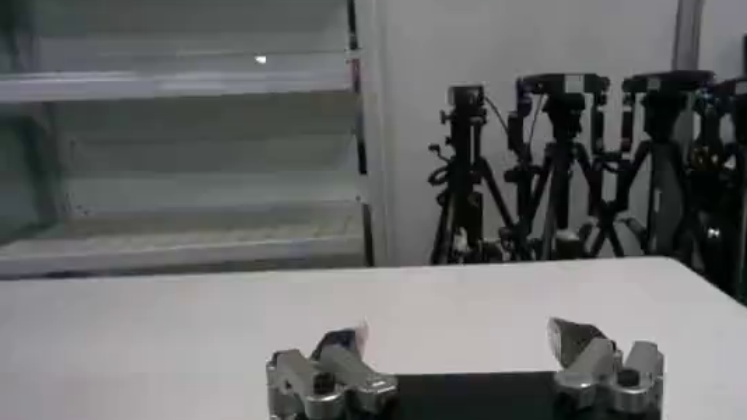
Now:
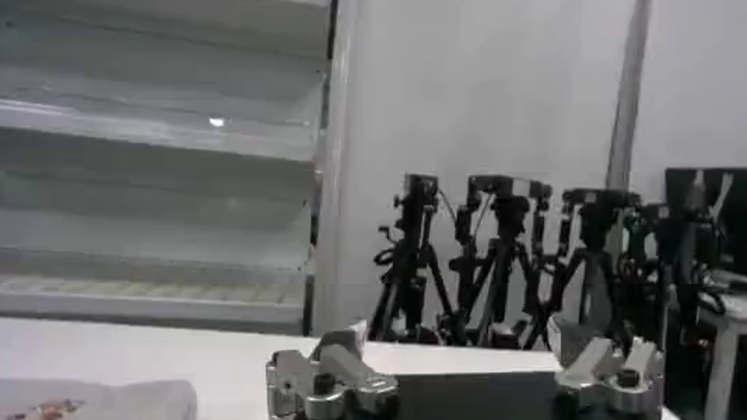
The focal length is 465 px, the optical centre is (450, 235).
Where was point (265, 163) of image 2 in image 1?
[304, 96]
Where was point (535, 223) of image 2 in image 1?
[593, 120]
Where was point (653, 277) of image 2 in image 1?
[731, 164]
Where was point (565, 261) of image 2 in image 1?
[630, 156]
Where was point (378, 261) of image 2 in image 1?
[432, 181]
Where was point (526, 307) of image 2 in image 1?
[591, 209]
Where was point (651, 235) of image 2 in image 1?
[726, 117]
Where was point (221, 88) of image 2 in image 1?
[248, 24]
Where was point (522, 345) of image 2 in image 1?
[589, 249]
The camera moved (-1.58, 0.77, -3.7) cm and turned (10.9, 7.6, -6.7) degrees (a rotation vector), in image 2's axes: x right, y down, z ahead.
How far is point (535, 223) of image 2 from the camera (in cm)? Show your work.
In image 1: (593, 120)
Lens distortion: small
Without the rotation = (593, 120) rotated by (-10.9, -7.6, 6.7) degrees = (532, 226)
Parallax in x = 532 - 535 = -3 px, too small to triangulate
Depth by eye ≈ 143.6 cm
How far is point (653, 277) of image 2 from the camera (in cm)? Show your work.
In image 1: (731, 164)
Lens distortion: small
Without the rotation = (731, 164) rotated by (-10.9, -7.6, 6.7) degrees = (652, 282)
Parallax in y = 282 - 277 = 5 px, too small to triangulate
Depth by eye ≈ 142.6 cm
